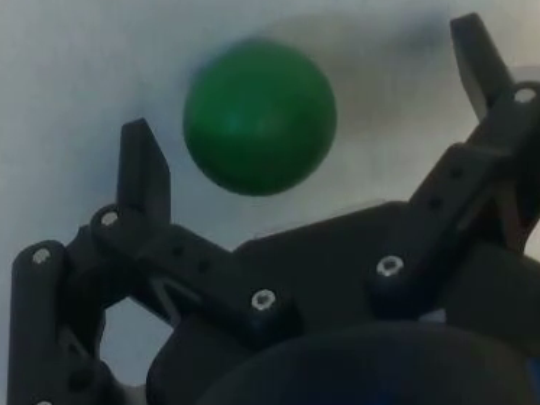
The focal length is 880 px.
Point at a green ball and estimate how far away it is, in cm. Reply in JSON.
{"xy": [261, 112], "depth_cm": 23.1}
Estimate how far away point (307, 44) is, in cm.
26.0
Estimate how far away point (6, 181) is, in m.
0.302
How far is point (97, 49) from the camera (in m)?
0.265
